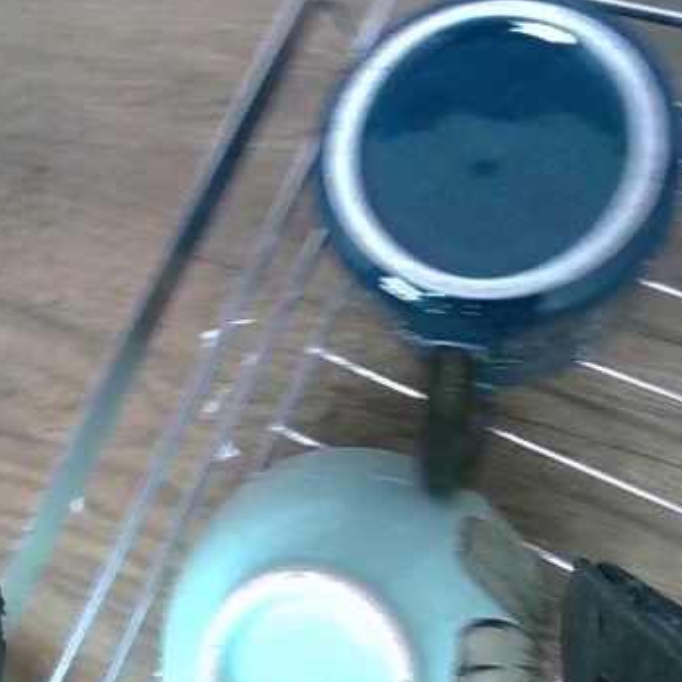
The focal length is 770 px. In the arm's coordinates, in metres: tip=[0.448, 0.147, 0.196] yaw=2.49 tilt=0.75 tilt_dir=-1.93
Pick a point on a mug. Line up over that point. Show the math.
Mug: pixel (500, 140)
Going straight down, the gripper lands at: (382, 578)
Gap right in the picture ≈ 0.034 m
Gap up in the picture ≈ 0.094 m
Picture right, in the arm's axes = (cos(yaw), sin(yaw)) = (cos(2.49), sin(2.49)) = (-0.795, 0.606)
Picture up, in the arm's axes = (-sin(yaw), cos(yaw)) = (-0.606, -0.795)
Move = gap right × picture right + gap up × picture up = 0.034 × (-0.795, 0.606) + 0.094 × (-0.606, -0.795) = (-0.084, -0.054) m
Goal = tip + move = (0.448, 0.147) + (-0.084, -0.054) = (0.364, 0.093) m
Length of the move = √((-0.084)² + (-0.054)²) = 0.100 m
Lined up before the move (within 0.02 m)? 0.100 ≥ 0.02, so no
